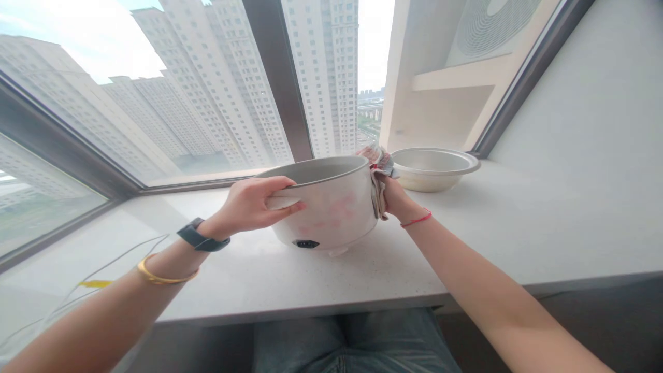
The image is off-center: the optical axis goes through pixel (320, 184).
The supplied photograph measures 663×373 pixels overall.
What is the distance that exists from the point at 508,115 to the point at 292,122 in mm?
708

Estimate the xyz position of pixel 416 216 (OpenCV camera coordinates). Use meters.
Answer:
(0.162, 0.071, 0.271)

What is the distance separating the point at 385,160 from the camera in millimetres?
322

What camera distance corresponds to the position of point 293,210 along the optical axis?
0.21m

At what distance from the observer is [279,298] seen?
27.9cm

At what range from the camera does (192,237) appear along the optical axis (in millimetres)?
180

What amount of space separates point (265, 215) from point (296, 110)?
17.67 inches

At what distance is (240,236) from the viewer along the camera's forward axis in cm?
42.1

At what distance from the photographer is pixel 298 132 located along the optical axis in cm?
51.6

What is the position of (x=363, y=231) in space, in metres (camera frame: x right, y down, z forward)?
(0.074, 0.107, 0.276)

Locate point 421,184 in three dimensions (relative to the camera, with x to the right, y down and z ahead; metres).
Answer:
(0.285, 0.002, 0.456)

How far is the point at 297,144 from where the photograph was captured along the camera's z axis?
54.0 centimetres

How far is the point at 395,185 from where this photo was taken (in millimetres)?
290

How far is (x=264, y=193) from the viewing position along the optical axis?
7.80 inches
